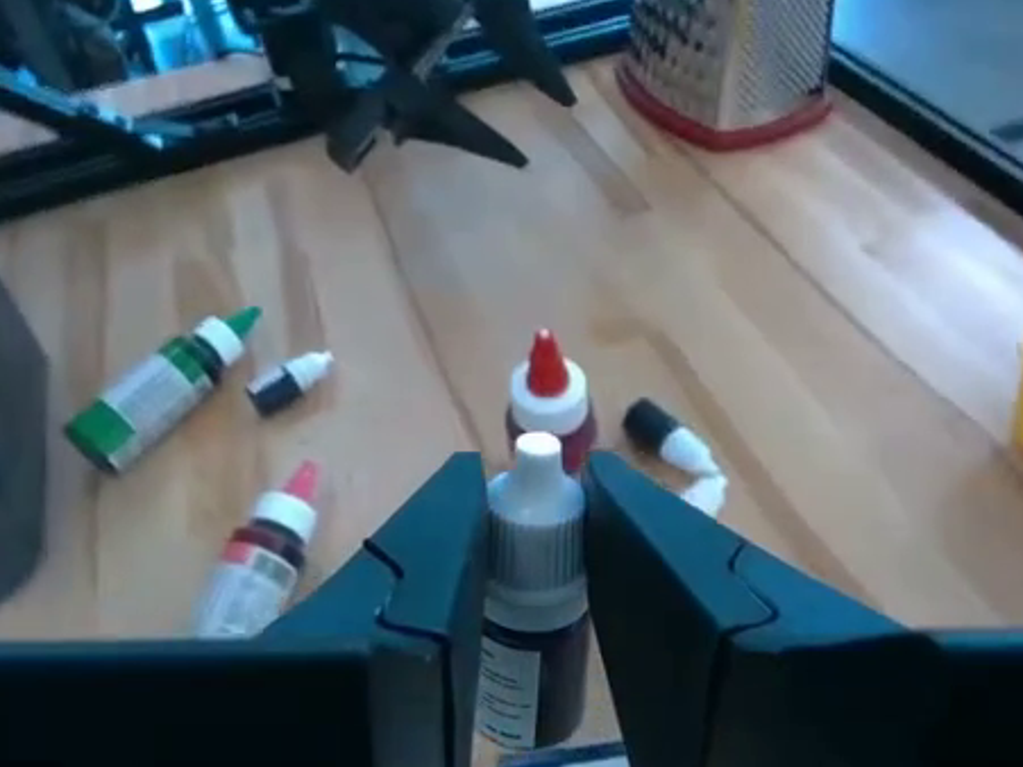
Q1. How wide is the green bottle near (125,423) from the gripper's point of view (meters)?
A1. 0.035 meters.

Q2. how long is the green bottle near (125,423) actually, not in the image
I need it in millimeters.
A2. 117 millimeters.

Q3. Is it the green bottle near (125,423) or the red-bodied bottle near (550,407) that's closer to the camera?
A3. The red-bodied bottle.

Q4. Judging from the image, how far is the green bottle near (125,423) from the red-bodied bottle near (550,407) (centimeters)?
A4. 22.9 centimeters.

